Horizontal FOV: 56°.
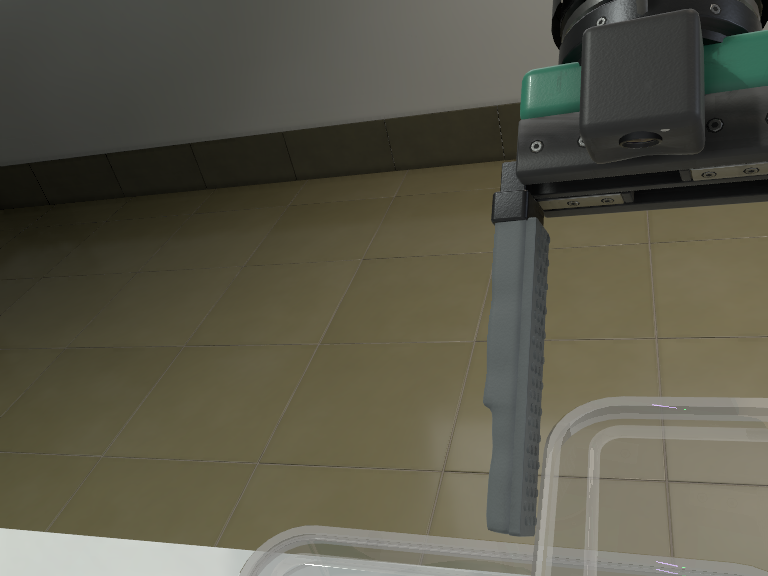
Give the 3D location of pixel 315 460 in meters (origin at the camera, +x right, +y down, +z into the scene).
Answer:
(-0.142, 0.357, 1.502)

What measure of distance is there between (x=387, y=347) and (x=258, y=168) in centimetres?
129.6

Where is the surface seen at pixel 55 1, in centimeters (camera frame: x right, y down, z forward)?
(-118.9, -103.7, 262.8)

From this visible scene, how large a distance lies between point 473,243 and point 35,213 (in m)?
2.058

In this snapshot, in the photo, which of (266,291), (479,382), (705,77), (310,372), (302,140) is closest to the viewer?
(705,77)

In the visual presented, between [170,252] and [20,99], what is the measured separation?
1.045 meters

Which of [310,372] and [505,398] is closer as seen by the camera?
[505,398]

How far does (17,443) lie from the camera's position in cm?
177.8

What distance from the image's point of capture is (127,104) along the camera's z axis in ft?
9.188

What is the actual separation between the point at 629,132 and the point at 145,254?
8.218 ft

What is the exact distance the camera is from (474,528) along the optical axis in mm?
1274

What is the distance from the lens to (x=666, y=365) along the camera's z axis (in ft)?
4.948

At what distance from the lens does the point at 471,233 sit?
2.153 meters

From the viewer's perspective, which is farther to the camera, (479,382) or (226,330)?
(226,330)

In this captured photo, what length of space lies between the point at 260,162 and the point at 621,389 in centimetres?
176.3

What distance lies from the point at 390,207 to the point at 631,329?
1.020 m

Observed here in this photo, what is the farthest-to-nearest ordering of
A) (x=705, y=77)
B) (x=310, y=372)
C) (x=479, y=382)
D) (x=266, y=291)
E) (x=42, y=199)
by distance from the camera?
(x=42, y=199)
(x=266, y=291)
(x=310, y=372)
(x=479, y=382)
(x=705, y=77)

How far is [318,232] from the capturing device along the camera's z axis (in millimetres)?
2383

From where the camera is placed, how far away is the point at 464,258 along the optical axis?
2.042 meters

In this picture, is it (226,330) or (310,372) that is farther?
(226,330)

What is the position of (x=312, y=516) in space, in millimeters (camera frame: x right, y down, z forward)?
(-136, 434, 1378)

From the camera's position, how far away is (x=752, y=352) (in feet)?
4.871

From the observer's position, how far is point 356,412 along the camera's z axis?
159.8 centimetres
